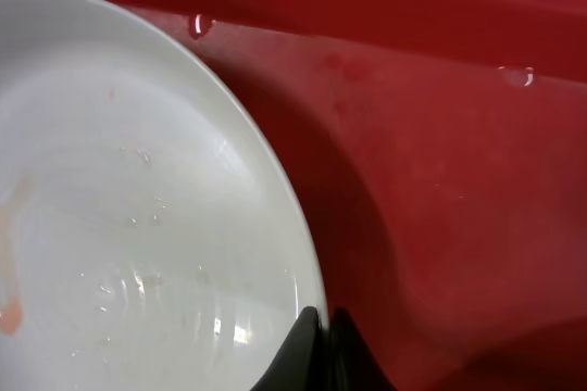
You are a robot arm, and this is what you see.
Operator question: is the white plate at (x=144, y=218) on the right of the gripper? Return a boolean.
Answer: false
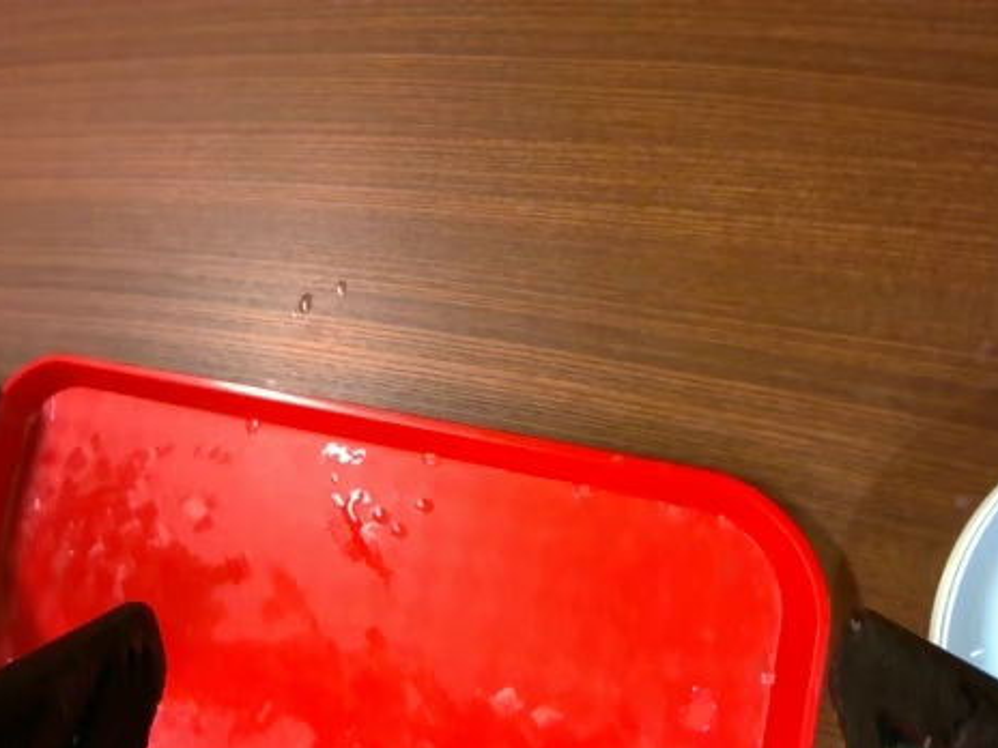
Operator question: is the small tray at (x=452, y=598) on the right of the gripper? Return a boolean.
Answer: false
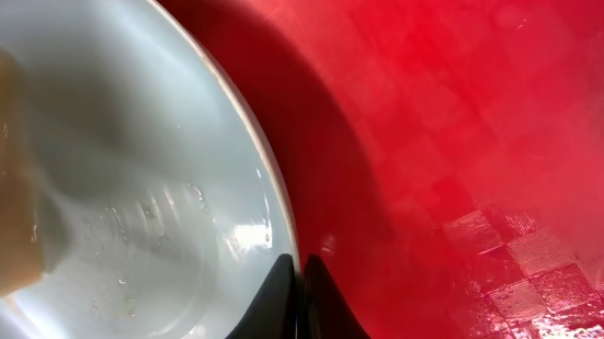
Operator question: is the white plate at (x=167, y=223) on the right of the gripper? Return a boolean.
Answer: false
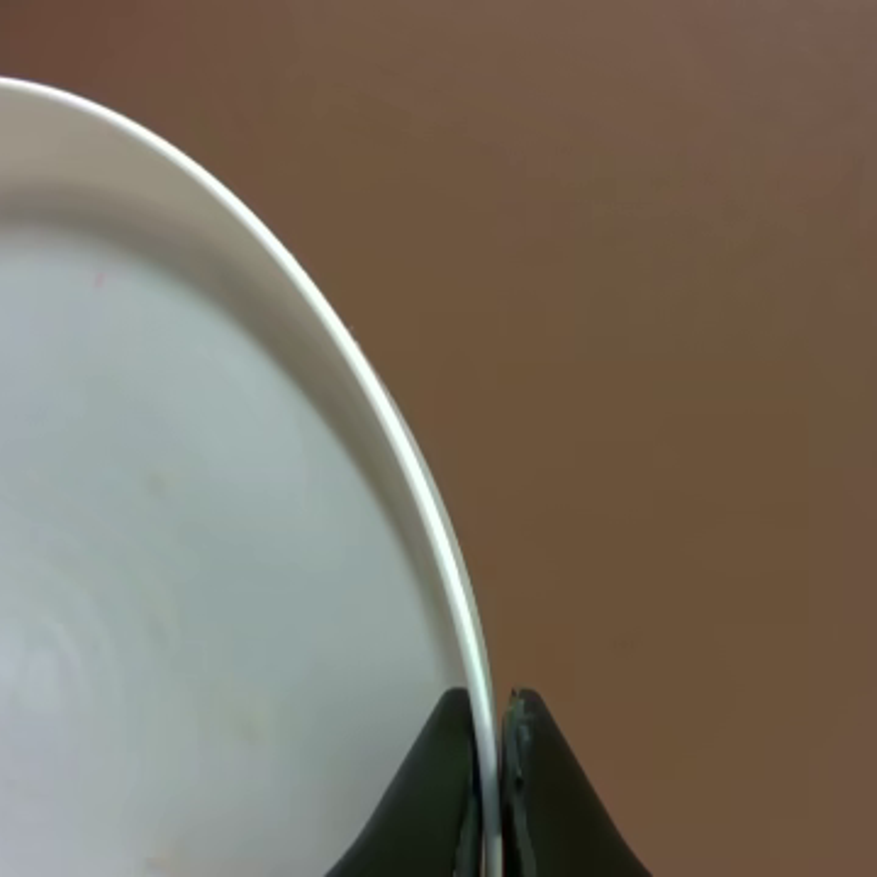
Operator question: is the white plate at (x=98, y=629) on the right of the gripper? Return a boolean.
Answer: false
